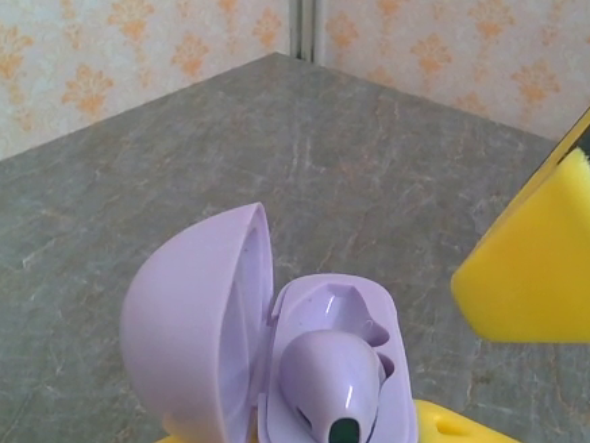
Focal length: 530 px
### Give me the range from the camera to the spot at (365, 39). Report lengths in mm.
748 millimetres.

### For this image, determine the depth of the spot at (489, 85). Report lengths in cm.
66.2 centimetres.

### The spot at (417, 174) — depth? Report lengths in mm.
514 millimetres.

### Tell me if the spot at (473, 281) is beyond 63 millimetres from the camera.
Yes.

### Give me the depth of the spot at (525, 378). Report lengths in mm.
322 millimetres.

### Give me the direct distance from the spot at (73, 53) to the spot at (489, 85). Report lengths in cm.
48.0 centimetres.

